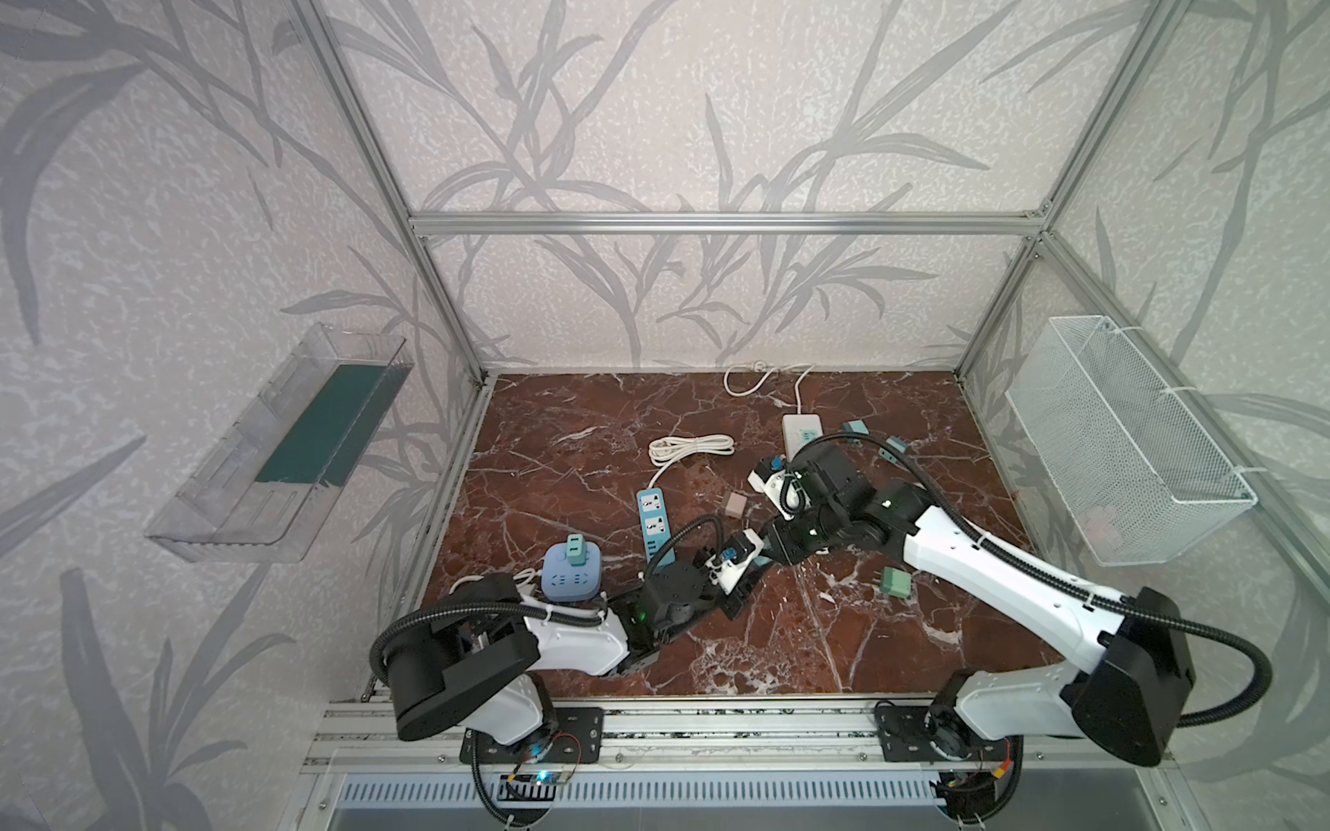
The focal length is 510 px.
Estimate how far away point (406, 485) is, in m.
1.010
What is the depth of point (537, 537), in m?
0.971
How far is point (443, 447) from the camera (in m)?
1.139
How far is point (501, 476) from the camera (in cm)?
106.0
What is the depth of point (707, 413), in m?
1.175
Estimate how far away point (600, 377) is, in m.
1.249
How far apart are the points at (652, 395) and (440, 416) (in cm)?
47.5
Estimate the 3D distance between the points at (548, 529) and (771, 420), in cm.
52.8
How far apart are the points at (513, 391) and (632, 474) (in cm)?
39.0
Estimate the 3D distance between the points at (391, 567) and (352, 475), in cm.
36.1
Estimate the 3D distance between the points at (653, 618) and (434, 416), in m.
0.757
